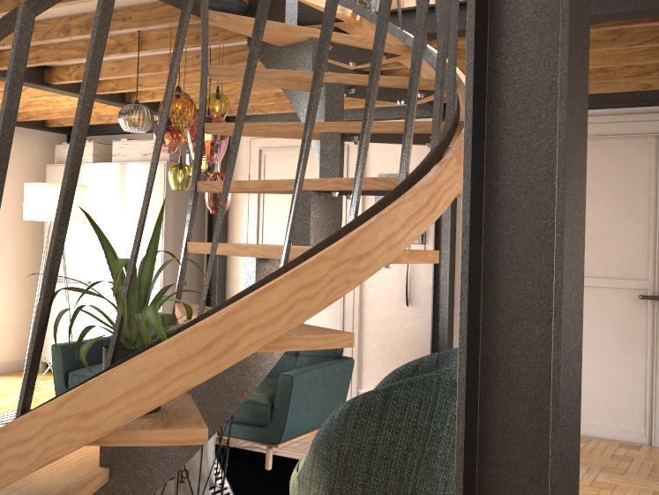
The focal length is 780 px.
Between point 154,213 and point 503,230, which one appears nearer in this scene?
point 503,230

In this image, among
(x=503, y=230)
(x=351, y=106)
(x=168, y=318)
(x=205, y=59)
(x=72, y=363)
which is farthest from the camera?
(x=351, y=106)

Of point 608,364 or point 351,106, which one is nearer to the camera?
point 608,364

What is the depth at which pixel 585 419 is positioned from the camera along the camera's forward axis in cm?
565

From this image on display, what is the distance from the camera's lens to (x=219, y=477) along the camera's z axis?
14.6ft

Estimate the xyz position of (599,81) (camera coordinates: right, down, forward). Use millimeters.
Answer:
(1779, -1093, 5106)

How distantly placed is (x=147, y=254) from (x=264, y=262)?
1.56 ft

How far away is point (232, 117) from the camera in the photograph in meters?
7.09

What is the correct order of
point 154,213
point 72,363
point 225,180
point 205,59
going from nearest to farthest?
1. point 225,180
2. point 205,59
3. point 72,363
4. point 154,213

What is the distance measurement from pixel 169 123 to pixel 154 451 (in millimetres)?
2150

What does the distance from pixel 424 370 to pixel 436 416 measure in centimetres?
78

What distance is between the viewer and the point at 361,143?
87.9 inches

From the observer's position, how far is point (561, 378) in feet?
3.27

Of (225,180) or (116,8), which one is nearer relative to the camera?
(225,180)

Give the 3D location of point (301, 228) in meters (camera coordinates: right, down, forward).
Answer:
(-0.10, -0.07, 2.67)

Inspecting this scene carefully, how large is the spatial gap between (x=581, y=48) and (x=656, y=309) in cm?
479

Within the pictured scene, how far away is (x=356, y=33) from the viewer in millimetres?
3852

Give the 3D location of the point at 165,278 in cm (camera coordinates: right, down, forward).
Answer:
(-144, 27, 689)

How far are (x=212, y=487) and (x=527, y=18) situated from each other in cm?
370

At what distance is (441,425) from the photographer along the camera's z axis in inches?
107

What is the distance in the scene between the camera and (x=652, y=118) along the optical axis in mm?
5404

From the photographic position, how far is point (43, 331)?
198 cm

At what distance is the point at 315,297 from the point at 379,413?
33.6 inches
